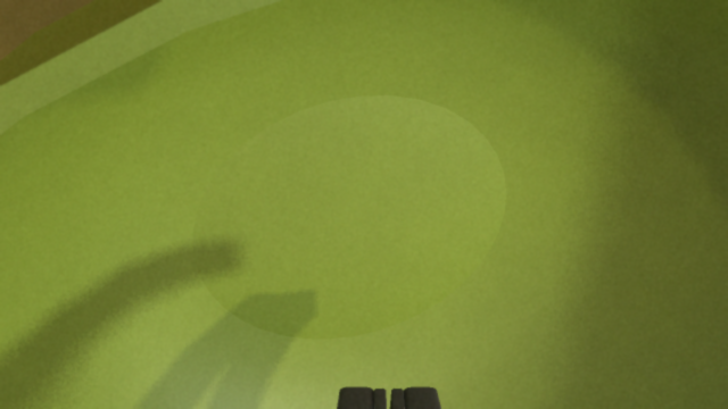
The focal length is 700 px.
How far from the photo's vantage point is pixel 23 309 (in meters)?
0.126

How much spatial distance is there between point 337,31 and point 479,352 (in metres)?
0.102

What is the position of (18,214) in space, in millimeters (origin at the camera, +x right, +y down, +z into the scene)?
(-55, 2, 111)

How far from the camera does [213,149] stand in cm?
13.3

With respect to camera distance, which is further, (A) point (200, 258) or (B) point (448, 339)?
(B) point (448, 339)

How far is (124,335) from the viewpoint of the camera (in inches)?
5.94

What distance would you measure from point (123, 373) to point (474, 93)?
9.6cm

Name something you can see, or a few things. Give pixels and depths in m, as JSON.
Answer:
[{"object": "bowl", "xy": [366, 205], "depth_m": 0.152}]

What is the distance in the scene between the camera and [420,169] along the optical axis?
5.88 inches

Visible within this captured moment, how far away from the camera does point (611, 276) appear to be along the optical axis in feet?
0.550

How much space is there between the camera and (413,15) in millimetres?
117

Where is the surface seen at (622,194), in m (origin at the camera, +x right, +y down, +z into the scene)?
(0.057, -0.002, 0.154)

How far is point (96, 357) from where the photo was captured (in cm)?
14.7

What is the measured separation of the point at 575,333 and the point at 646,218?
0.038 meters

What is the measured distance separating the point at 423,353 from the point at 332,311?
31 millimetres

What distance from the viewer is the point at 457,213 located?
0.160m

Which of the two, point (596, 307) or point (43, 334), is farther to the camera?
point (596, 307)

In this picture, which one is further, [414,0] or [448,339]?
[448,339]
